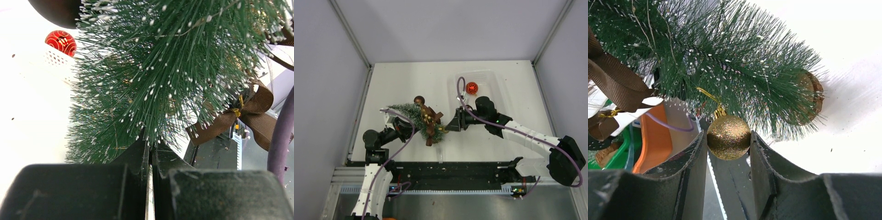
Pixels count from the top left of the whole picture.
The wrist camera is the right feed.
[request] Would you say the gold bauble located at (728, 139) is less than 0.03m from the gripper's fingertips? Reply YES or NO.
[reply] YES
